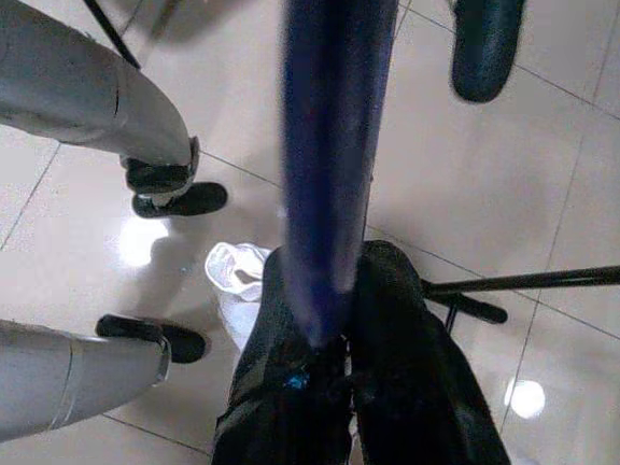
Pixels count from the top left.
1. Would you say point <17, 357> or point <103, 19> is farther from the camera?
point <103, 19>
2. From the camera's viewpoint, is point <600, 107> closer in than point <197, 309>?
No
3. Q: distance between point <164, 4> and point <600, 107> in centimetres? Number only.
101.7
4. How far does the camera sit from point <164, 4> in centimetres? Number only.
88.2
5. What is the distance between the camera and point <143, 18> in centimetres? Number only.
87.2
